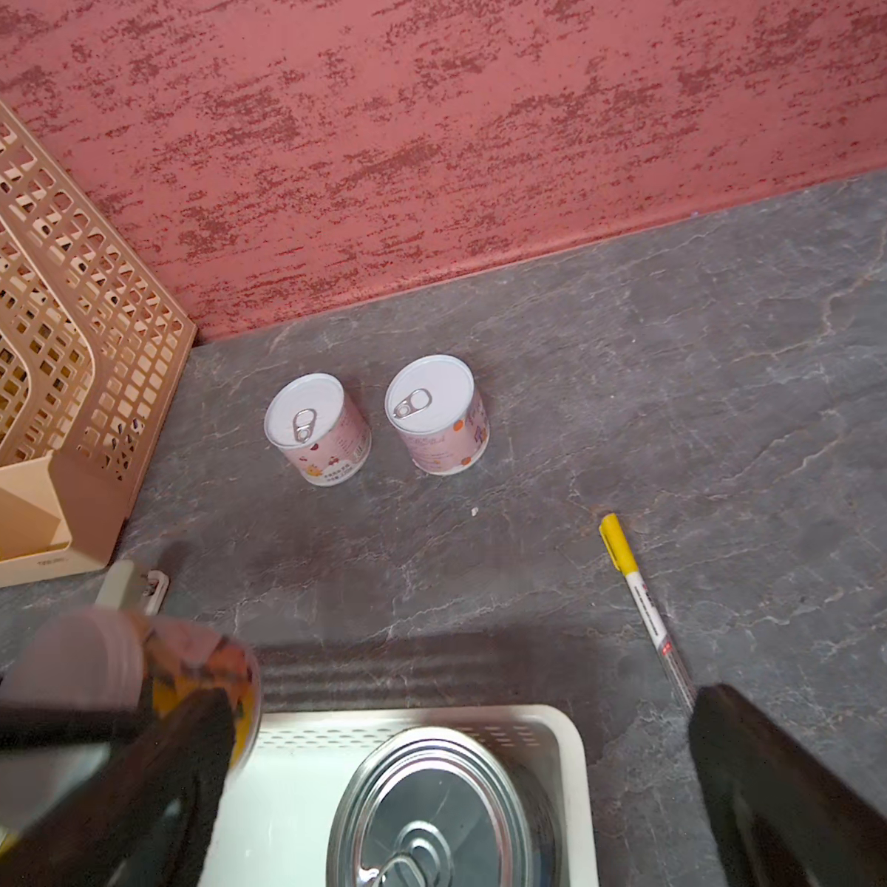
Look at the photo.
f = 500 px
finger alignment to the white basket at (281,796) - left: 113 mm; down: 253 mm
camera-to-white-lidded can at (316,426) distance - 420 mm
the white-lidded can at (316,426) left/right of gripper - left
